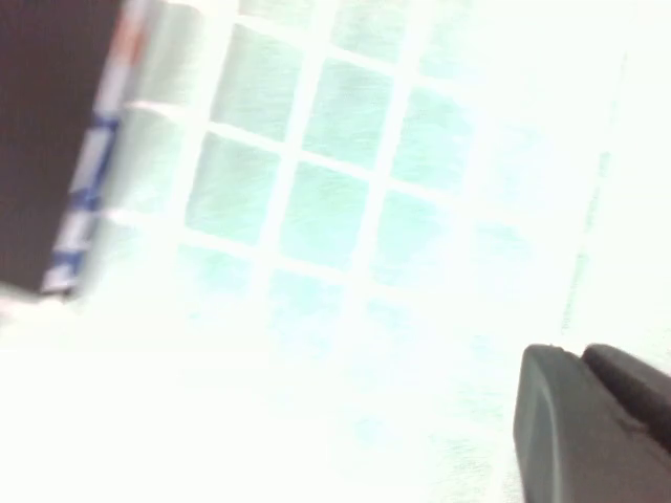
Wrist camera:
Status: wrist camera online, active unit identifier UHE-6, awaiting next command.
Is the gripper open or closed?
The gripper appears to be closed, or very nearly so.
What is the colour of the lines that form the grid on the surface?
The grid lines are white.
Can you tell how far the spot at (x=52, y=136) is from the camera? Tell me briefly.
222 mm.
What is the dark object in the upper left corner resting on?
The pale surface with a grid pattern
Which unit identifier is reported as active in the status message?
UHE-6
